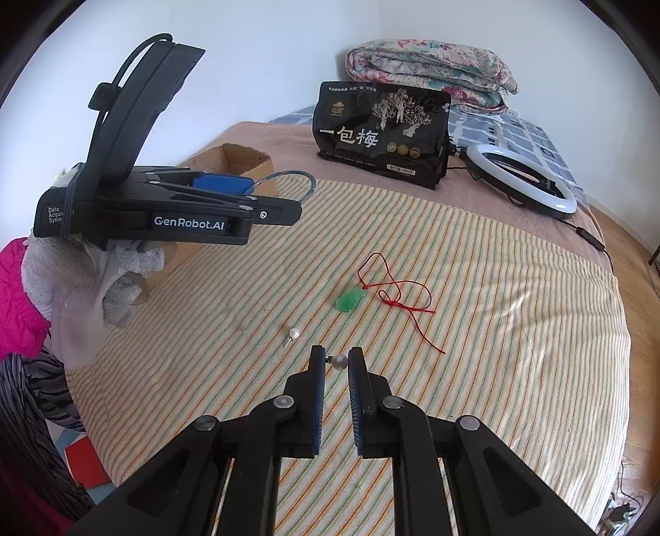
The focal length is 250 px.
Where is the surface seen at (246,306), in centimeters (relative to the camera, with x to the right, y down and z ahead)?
(-8.4, 1.9, 23.8)

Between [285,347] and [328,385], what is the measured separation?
5.0 cm

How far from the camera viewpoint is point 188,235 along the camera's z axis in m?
0.103

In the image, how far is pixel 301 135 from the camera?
0.531 metres

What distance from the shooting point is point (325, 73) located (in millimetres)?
818

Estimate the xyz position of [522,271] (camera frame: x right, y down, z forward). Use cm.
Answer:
(21.9, -1.8, 23.3)

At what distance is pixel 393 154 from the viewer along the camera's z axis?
0.345 meters

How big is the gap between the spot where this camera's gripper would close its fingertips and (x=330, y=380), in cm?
7.2

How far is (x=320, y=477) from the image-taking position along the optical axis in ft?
0.471

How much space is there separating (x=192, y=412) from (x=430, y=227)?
0.320m

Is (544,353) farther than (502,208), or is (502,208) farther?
(502,208)

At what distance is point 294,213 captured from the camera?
0.175 meters

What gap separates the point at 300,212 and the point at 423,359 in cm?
15.1

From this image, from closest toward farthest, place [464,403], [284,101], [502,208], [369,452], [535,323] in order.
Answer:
[369,452] < [464,403] < [535,323] < [502,208] < [284,101]

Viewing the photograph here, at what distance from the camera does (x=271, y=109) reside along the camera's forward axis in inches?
28.29

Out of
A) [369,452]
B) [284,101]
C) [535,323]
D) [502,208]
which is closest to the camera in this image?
[369,452]

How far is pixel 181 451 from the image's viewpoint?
53 millimetres

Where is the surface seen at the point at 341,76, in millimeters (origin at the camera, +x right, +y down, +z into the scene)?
(44, -1006, 906)

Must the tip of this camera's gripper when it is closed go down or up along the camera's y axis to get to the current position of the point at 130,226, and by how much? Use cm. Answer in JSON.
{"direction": "up", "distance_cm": 6.4}

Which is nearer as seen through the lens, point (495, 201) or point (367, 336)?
point (367, 336)

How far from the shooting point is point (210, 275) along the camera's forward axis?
26.9 centimetres

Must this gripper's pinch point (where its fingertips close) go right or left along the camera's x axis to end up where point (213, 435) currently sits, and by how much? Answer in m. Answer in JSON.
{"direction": "left", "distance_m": 0.037}

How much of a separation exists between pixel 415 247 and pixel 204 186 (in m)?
0.221

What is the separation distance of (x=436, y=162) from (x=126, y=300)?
1.276 feet

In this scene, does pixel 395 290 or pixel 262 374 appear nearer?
pixel 262 374

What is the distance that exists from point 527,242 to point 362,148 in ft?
0.956

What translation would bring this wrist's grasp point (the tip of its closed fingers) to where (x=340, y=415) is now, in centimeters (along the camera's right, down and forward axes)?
(0.5, 6.0, 4.3)
